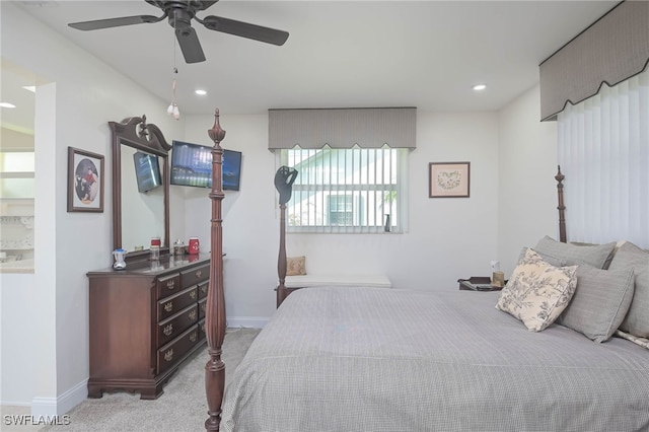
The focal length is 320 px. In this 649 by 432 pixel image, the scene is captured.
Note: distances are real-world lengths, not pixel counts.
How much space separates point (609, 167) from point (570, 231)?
23.7 inches

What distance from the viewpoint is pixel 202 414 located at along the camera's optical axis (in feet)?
7.39

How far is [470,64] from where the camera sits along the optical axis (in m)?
2.71

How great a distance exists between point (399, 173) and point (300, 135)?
4.35ft

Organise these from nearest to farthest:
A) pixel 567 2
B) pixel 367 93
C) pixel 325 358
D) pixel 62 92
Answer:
pixel 325 358 < pixel 567 2 < pixel 62 92 < pixel 367 93

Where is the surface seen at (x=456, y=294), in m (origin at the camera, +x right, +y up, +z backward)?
(1.05, -0.63, -2.53)

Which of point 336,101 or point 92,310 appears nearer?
point 92,310

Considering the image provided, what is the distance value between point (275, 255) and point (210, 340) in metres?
2.63

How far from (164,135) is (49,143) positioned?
1.55m

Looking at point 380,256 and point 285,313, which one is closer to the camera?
point 285,313

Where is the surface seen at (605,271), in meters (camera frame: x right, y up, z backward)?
(1.48, -0.29, -1.67)

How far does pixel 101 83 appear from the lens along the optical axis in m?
2.69

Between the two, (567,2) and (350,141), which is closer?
(567,2)

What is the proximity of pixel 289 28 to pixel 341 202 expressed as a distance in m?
2.23

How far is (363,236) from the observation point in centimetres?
404

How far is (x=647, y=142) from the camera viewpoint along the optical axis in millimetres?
1932

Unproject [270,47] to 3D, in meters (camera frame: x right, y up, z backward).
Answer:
(-0.41, 1.29, -2.42)

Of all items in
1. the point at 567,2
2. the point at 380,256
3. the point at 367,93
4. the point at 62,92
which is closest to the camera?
the point at 567,2

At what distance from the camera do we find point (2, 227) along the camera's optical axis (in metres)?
3.63

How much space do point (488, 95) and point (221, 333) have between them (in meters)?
3.49

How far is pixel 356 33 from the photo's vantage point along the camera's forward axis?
2242 millimetres

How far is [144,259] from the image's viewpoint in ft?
10.4

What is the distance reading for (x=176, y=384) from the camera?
2645mm
